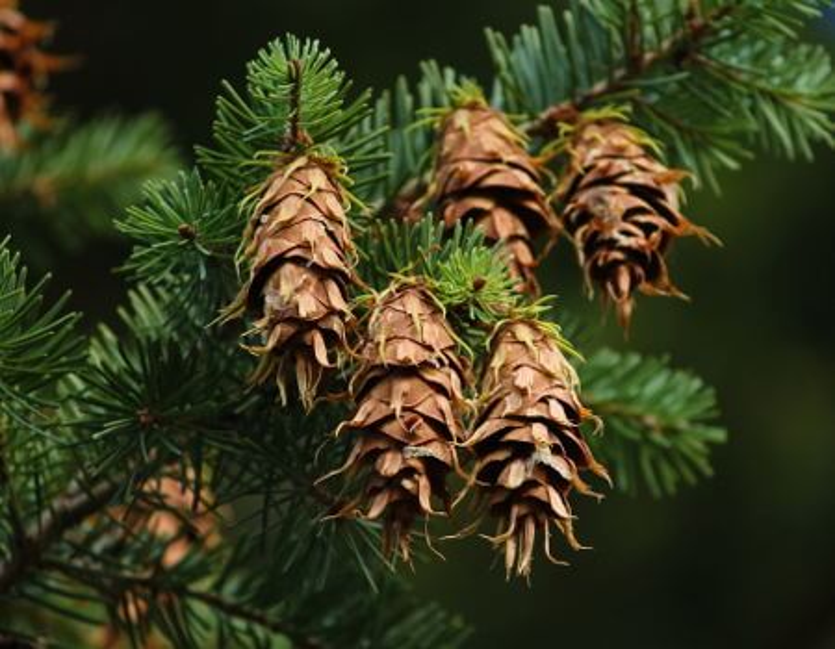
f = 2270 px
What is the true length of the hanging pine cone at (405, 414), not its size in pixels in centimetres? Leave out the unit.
7.2
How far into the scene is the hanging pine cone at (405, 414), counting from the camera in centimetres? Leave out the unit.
60.4
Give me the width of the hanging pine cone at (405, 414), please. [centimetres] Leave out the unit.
2.7
